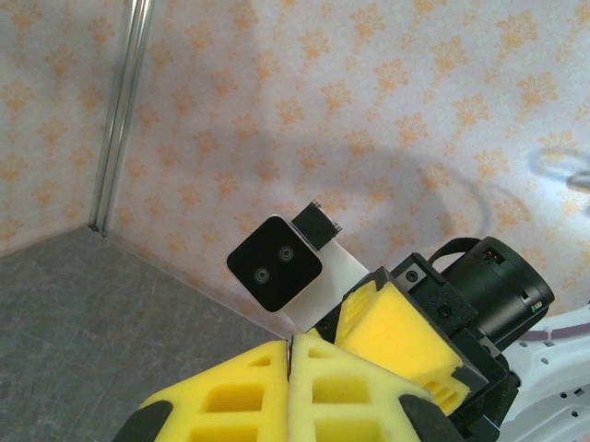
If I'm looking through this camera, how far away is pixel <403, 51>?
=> I'd say 59.2 centimetres.
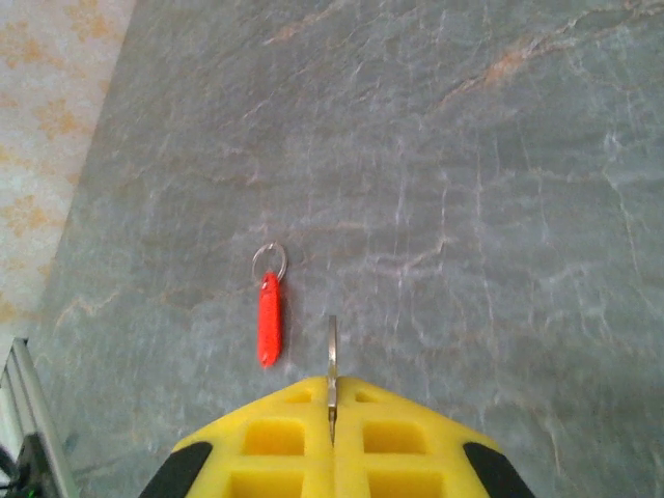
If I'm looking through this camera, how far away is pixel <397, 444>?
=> I'd say 7.4 centimetres.
